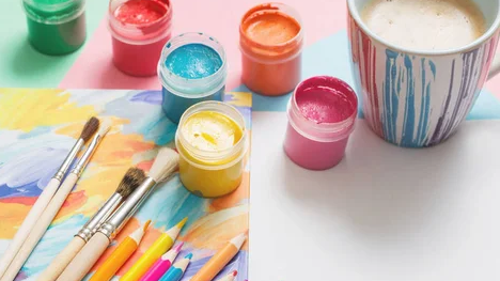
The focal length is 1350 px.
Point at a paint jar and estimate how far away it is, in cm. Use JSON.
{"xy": [212, 149], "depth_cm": 65.7}
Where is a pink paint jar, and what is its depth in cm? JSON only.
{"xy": [319, 122], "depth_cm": 66.7}
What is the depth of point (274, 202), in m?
0.665
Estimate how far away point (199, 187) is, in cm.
66.1
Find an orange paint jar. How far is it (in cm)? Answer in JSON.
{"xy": [271, 48], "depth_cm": 69.1}
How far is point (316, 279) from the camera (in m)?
0.638
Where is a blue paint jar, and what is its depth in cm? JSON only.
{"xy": [191, 73], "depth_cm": 68.5}
